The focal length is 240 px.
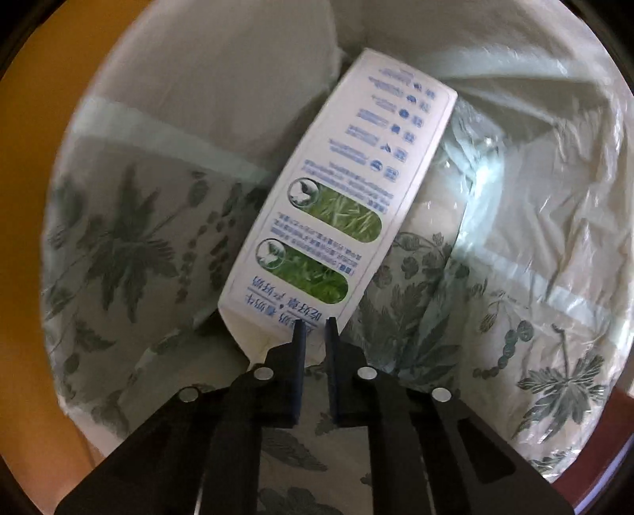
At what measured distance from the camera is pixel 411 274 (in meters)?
0.172

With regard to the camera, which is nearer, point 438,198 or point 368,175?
point 368,175

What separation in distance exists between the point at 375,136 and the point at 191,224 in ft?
0.321

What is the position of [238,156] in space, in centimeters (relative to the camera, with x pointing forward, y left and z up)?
(10.9, 3.7, 5.5)

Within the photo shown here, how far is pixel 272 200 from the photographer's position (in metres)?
0.110

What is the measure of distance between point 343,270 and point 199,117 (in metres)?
0.091

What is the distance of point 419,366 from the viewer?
0.159 meters

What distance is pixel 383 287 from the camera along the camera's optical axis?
172mm

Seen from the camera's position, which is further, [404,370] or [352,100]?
[404,370]

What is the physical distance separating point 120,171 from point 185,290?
8.3 centimetres

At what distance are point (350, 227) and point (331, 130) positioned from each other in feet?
0.158

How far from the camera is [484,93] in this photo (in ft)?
0.344

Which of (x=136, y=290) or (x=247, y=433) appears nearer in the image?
(x=247, y=433)

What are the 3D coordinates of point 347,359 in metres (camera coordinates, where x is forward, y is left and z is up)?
(0.086, -0.013, -0.035)

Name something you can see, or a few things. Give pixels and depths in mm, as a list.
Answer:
- white carton [337,197]: 106 mm

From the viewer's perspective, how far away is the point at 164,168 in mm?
75

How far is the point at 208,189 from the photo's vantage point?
105mm

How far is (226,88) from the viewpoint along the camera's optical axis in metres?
0.075
